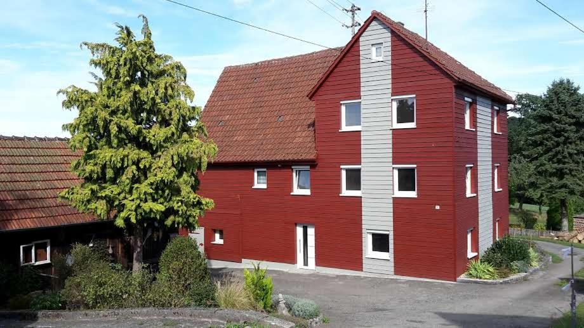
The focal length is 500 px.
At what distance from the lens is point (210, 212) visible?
2462 cm

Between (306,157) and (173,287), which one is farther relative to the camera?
(306,157)

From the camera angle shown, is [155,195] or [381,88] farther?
[381,88]

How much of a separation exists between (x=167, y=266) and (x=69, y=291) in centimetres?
262

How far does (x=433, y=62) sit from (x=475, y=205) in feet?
21.4

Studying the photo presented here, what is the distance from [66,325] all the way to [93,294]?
1078 millimetres

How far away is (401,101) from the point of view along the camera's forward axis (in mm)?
19594

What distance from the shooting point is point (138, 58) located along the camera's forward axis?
13.9m

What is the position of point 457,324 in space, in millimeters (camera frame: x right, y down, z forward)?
(4326, 4201, 13008)

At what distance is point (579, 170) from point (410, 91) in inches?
960

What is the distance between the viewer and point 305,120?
23.0 meters

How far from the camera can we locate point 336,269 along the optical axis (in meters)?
20.9

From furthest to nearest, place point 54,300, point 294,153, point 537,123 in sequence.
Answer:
point 537,123
point 294,153
point 54,300

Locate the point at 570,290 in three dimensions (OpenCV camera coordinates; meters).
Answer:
(9.50, 4.31, 16.97)

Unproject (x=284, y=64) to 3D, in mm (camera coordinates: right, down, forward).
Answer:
(-427, -5358, 26734)

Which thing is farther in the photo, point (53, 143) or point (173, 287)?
point (53, 143)

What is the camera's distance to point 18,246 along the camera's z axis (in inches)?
612

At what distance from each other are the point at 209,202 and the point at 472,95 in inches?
473

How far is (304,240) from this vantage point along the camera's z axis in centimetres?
2220

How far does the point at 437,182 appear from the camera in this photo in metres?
18.7

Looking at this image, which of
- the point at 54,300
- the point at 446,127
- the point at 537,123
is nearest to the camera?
the point at 54,300

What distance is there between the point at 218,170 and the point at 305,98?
5546 millimetres

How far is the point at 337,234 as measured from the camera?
2095 centimetres
